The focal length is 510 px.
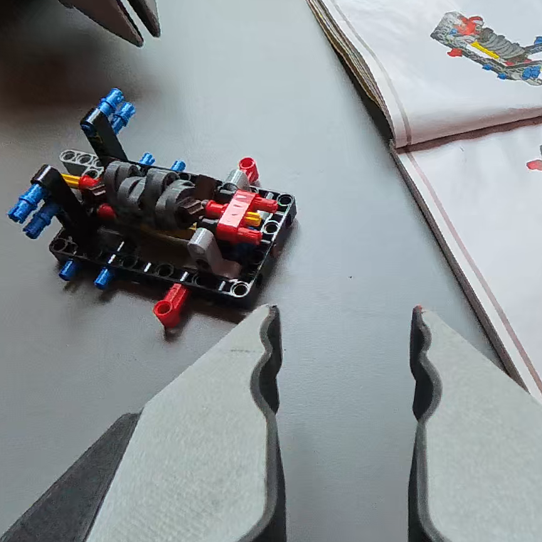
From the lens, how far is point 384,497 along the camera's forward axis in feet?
0.49

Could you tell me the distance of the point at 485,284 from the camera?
189 mm

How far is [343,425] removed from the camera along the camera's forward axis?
0.546 feet

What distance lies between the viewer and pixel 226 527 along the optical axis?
0.07 metres
